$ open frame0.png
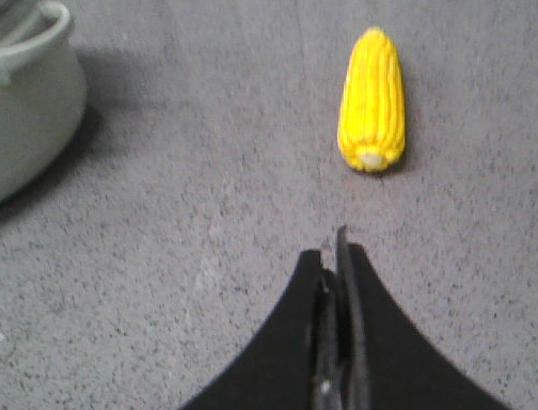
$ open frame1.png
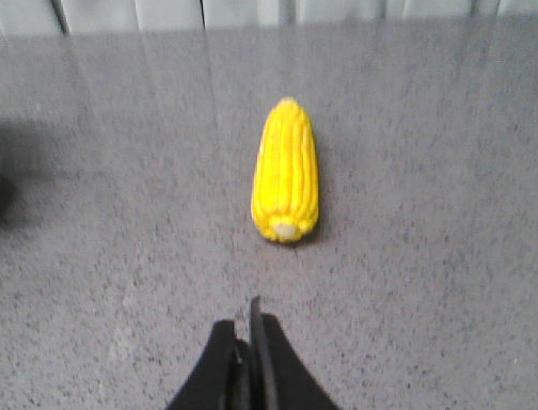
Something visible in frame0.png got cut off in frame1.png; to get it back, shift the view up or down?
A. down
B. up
A
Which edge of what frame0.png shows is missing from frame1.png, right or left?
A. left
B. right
A
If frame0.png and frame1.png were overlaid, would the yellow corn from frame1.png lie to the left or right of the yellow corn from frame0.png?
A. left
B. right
A
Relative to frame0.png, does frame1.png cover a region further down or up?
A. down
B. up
B
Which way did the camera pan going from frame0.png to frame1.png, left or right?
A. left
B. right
B
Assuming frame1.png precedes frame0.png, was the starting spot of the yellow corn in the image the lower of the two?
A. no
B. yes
B
